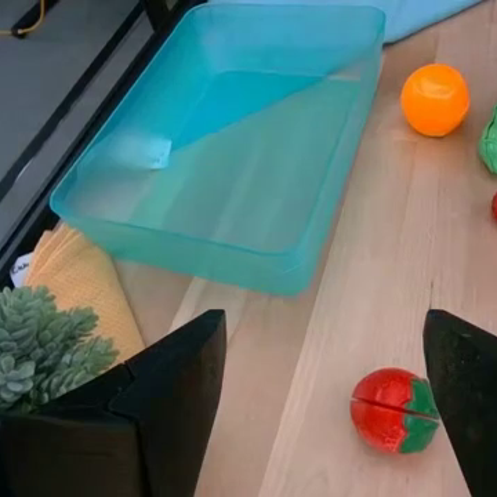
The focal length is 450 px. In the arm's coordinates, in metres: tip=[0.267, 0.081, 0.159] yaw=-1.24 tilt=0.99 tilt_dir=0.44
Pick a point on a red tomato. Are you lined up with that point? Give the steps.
Red tomato: pixel (395, 412)
Spot straight below the gripper: (356, 468)
Error right in the image ≈ 0.022 m
Error up in the image ≈ 0.019 m
Image right, in the arm's axes = (cos(yaw), sin(yaw)) = (cos(-1.24), sin(-1.24)) = (0.325, -0.946)
Image up, in the arm's axes = (-sin(yaw), cos(yaw)) = (0.946, 0.325)
Move = error right × image right + error up × image up = 0.022 × (0.325, -0.946) + 0.019 × (0.946, 0.325) = (0.025, -0.015) m
New position = tip + move = (0.267, 0.081) + (0.025, -0.015) = (0.292, 0.066) m
Distance to move = √(0.025² + (-0.015)²) = 0.029 m
Lined up (within 0.02 m)? 0.029 ≥ 0.02, so no
